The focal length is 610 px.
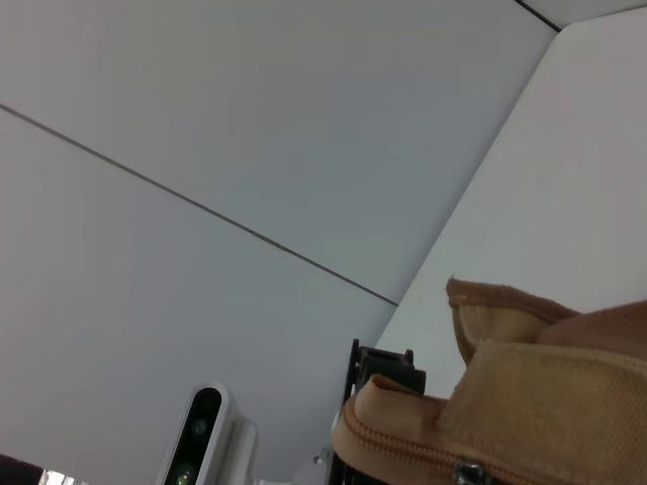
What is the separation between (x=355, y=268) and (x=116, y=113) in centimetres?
33.8

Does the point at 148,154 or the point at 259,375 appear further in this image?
the point at 259,375

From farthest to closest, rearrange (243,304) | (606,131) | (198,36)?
(243,304) > (198,36) > (606,131)

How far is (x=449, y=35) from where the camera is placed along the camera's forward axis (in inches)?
29.15

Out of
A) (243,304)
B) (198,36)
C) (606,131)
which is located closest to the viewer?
(606,131)

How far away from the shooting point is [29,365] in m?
0.727

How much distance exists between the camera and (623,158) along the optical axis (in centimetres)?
54.1

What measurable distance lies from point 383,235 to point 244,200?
0.184 m

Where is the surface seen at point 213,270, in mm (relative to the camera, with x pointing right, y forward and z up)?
(-142, 748, -32)

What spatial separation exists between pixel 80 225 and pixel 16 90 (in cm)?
15.8

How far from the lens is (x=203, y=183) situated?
0.721 m

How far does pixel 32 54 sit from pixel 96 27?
0.072m

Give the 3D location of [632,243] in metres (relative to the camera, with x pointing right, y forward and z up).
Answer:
(0.236, 0.482, 0.001)

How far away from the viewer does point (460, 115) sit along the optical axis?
2.517 ft

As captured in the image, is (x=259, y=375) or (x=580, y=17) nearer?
(x=580, y=17)

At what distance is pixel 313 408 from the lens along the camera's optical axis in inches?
32.45

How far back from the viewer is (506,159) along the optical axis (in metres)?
0.725

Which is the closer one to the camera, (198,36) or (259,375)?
(198,36)

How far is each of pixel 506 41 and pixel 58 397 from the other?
696 mm

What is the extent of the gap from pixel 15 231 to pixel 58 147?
4.21 inches

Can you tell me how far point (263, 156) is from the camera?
728 millimetres

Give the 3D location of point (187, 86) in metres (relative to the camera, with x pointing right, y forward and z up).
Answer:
(-0.161, 0.693, 0.178)

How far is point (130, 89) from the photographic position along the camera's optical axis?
0.682 m
